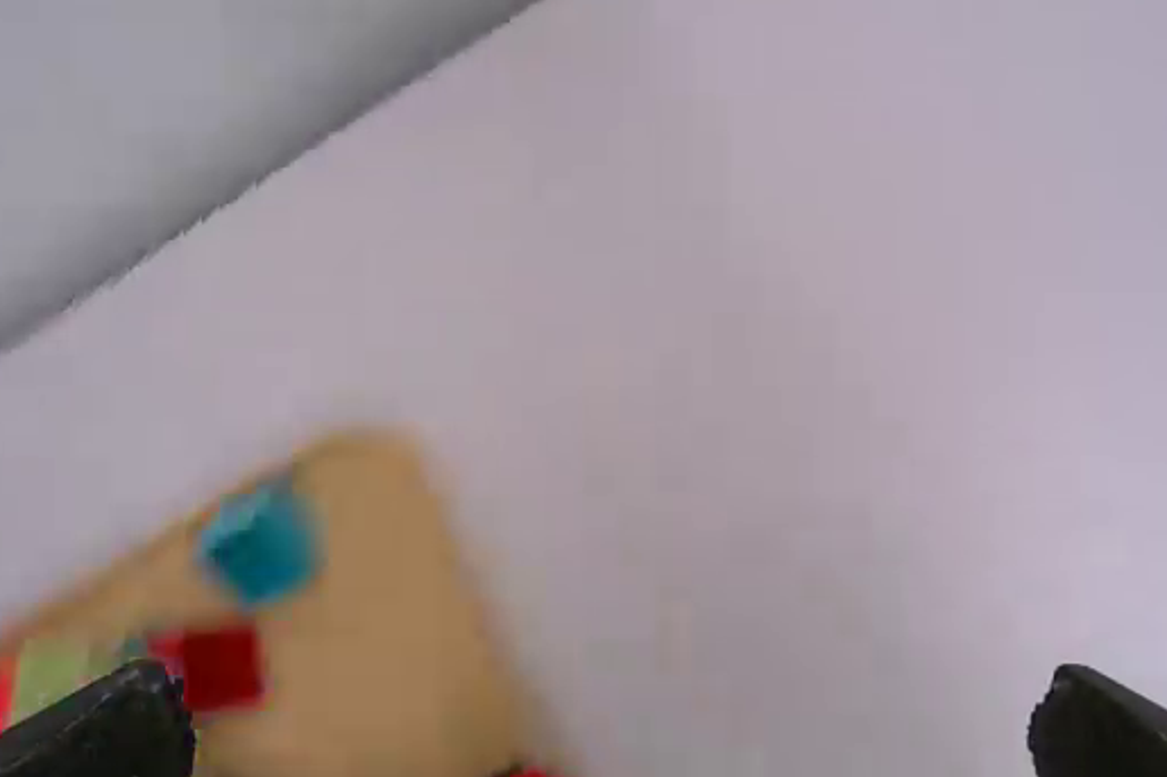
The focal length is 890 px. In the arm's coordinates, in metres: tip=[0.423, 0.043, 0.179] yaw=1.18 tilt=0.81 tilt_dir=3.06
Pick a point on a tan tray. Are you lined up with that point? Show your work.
Tan tray: at (390, 612)
Going straight down, the gripper lands at: (810, 685)
Error right in the picture ≈ -0.148 m
Error up in the picture ≈ 0.027 m
Picture right, in the arm's axes = (cos(yaw), sin(yaw)) = (cos(1.18), sin(1.18)) = (0.381, 0.925)
Picture up, in the arm's axes = (-sin(yaw), cos(yaw)) = (-0.925, 0.381)
Move = error right × picture right + error up × picture up = -0.148 × (0.381, 0.925) + 0.027 × (-0.925, 0.381) = (-0.081, -0.127) m
Goal = tip + move = (0.423, 0.043) + (-0.081, -0.127) = (0.342, -0.084) m
Distance to move = √((-0.081)² + (-0.127)²) = 0.151 m
Lined up (within 0.02 m)? 0.151 ≥ 0.02, so no
